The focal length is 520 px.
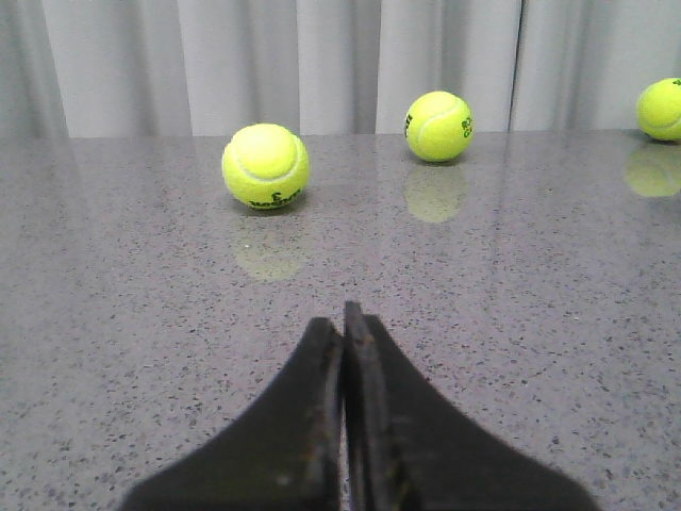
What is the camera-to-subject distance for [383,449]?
0.072 metres

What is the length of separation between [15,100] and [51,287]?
44.3cm

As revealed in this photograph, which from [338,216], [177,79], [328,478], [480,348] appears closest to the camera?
[328,478]

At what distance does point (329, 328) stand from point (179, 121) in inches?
23.55

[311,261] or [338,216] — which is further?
[338,216]

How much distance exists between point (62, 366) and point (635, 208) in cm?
39.6

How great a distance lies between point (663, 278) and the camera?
0.304m

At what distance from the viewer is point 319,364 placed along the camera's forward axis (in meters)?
0.095

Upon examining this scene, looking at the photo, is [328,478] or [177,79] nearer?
[328,478]

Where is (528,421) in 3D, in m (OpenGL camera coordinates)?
(0.073, -0.074, -0.206)

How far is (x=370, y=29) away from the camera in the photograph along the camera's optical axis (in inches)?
23.75

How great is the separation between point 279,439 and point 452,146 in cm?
45.9

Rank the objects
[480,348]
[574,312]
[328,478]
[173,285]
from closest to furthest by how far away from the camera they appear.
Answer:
1. [328,478]
2. [480,348]
3. [574,312]
4. [173,285]

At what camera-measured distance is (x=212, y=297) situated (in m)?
0.296

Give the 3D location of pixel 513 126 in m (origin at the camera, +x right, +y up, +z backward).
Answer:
(0.209, 0.128, -0.636)

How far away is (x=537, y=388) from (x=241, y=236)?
0.731 ft

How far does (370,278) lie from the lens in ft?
1.024

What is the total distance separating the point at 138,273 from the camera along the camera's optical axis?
325mm

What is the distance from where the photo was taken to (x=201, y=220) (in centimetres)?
40.0

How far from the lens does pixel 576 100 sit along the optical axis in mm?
635

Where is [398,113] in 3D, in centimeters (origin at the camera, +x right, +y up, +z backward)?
(6.9, 14.4, -63.4)

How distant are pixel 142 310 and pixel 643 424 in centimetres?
24.2

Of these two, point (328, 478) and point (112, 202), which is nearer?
point (328, 478)
